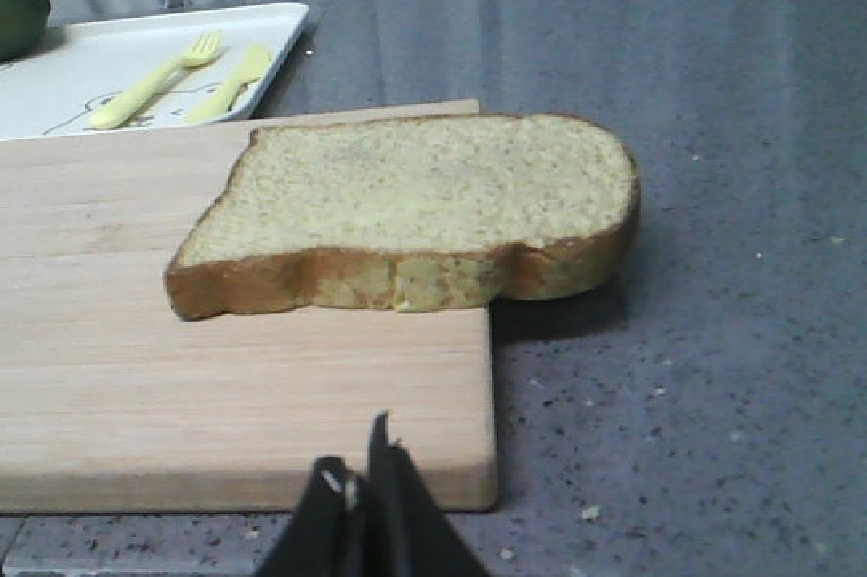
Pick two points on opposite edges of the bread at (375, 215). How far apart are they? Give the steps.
Real span ≈ 14.1 cm
Edge pixels: (196, 224), (638, 203)
Apparent span = √((638 - 196)² + (224 - 203)²) = 442 px
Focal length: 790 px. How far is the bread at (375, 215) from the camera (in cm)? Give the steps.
Distance from the camera = focal length × real span / apparent span = 790 × 14.1 / 442 = 25.2 cm
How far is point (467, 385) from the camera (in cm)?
20.3
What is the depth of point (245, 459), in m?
0.191
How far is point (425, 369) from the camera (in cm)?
21.1
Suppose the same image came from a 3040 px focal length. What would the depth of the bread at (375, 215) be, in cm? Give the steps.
Distance from the camera = focal length × real span / apparent span = 3040 × 14.1 / 442 = 97.0 cm
